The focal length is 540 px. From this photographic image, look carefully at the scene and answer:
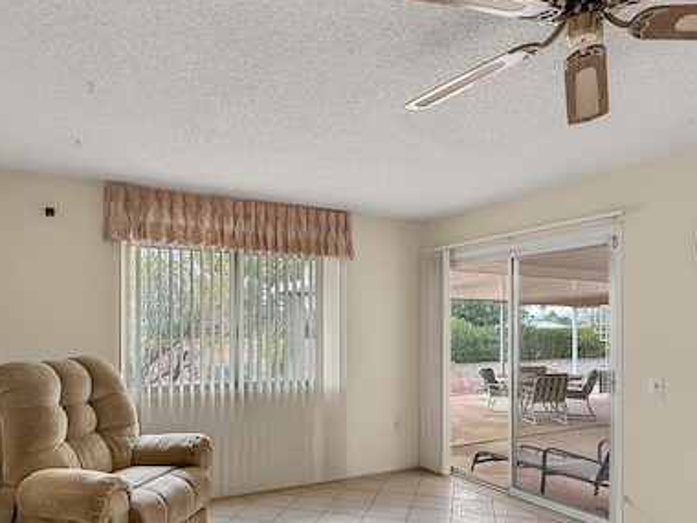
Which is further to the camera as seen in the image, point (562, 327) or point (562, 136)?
point (562, 327)

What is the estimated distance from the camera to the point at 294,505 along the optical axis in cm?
387

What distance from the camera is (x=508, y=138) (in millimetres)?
3081

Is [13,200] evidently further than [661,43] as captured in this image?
Yes

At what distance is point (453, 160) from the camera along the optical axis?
3.44 m

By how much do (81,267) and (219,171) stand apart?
1209mm

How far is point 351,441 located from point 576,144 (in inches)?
118

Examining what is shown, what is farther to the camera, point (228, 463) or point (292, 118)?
point (228, 463)

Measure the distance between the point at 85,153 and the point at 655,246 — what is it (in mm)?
3476

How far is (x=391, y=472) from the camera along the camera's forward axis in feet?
16.0

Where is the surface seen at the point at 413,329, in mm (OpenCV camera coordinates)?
(610, 670, 5164)

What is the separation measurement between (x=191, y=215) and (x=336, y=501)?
8.00 feet

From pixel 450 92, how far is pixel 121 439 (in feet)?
8.82

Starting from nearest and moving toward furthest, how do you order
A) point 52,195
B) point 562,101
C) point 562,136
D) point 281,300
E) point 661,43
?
point 661,43, point 562,101, point 562,136, point 52,195, point 281,300

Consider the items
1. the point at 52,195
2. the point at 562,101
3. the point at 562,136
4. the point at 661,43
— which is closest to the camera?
the point at 661,43

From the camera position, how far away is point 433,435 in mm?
4894

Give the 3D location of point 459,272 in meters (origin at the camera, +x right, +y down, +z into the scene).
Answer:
(1.01, 0.13, 5.09)

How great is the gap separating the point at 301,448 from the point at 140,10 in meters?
3.54

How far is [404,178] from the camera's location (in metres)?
3.82

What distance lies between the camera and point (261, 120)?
2.75 meters

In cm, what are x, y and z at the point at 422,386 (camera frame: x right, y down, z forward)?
(70, 120, 508)

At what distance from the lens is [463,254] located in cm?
487

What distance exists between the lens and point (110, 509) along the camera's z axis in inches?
89.6
